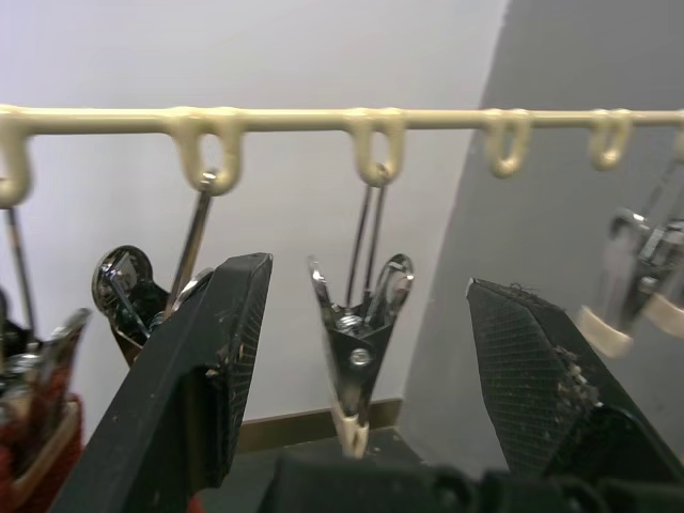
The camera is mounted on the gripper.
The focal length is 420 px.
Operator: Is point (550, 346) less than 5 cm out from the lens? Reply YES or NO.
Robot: NO
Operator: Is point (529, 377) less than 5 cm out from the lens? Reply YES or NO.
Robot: NO
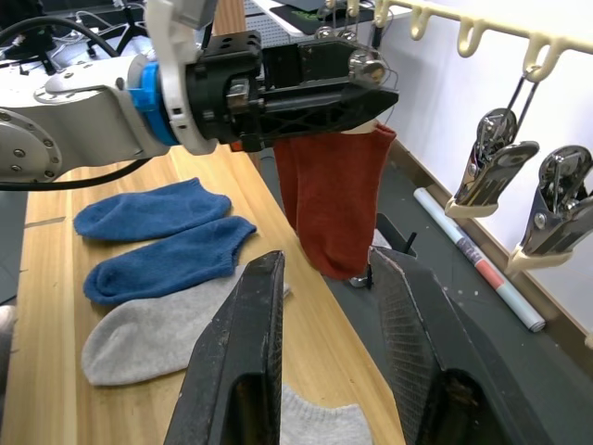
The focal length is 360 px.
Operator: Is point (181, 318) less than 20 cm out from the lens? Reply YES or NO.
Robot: NO
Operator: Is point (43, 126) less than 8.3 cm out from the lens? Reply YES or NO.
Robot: NO
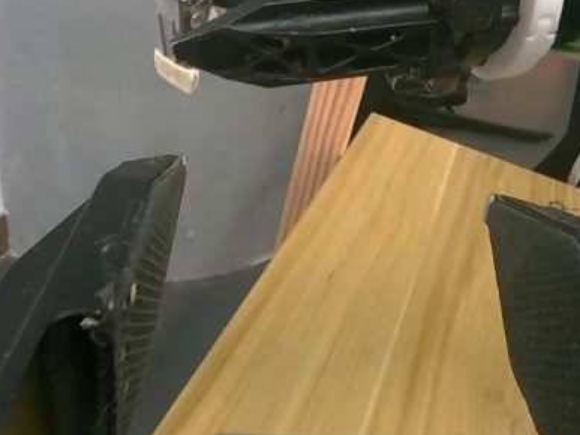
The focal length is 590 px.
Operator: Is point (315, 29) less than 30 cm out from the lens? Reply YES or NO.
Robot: YES
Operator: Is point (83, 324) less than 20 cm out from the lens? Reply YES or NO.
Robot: YES
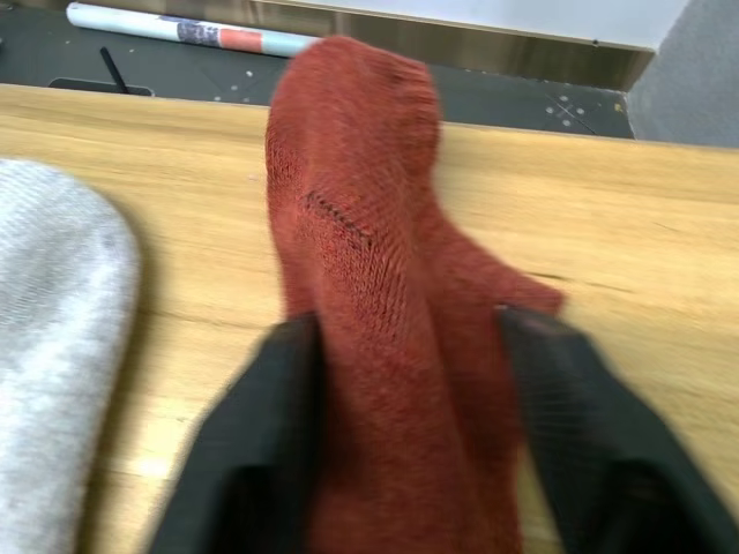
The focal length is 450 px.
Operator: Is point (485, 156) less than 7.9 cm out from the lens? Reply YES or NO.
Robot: NO
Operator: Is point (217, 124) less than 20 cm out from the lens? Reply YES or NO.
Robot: YES
